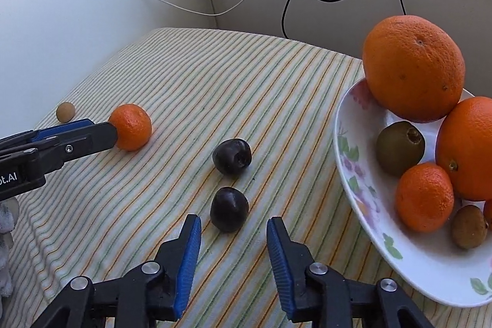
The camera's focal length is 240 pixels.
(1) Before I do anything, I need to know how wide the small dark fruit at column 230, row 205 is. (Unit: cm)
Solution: 1.9cm
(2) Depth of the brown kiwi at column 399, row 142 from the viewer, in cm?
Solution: 11.1cm
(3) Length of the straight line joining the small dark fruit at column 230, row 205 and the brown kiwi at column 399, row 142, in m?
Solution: 0.101m
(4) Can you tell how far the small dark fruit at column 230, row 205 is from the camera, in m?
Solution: 0.121m
